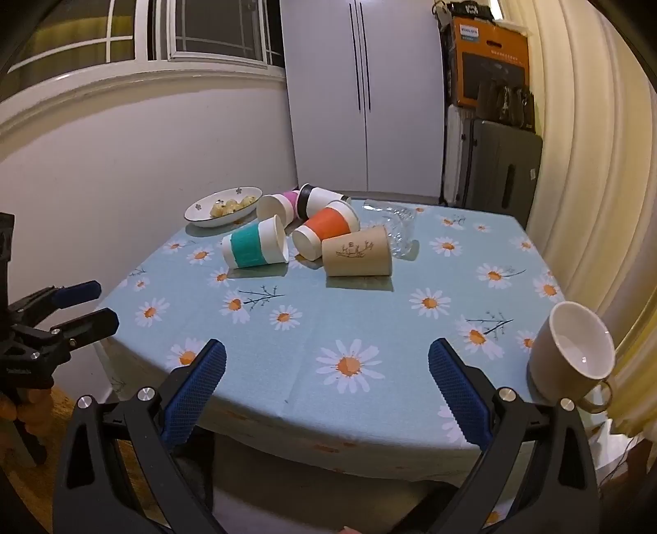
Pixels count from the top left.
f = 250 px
Q1. For my depth test, please say which of the black-banded cup @ (318, 200) and the teal-banded cup @ (257, 243) is the farther object.
A1. The black-banded cup

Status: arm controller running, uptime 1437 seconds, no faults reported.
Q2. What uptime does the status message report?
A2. 1437 seconds

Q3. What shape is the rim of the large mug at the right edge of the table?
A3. Round

Q4. Looking at this photo, what's the depth of the blue daisy cloth @ (370, 312)?
A4. 0.295 m

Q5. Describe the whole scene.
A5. A table with a light blue floral cloth stands in a room, holding a group of cups lying on their sides, a patterned bowl with some food in it and a large mug. Behind it are a tall pale cupboard, stacked luggage or boxes and a cream curtain, with windows on the left. Black gripper arms with blue ribbed pads reach in from the bottom and left.

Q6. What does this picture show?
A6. It shows black grippers with blue pads in front of a cloth-covered table that holds cups, a bowl and a mug.

